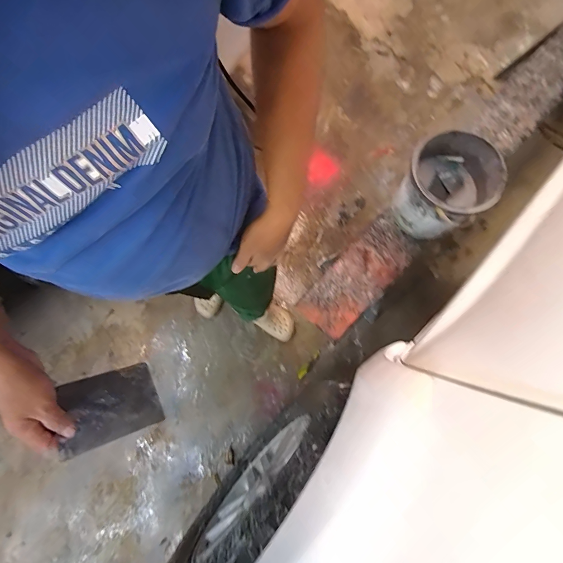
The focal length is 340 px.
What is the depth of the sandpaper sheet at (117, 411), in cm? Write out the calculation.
Opposite edges: (58, 445), (163, 410)
Real size: about 16.2 cm
Size in pixels = sqrt((163 - 58)^2 + (445 - 410)^2) = 111 px
Depth = focal length * real size / size in pixels = 340 * 16.2 / 111 = 49.6 cm
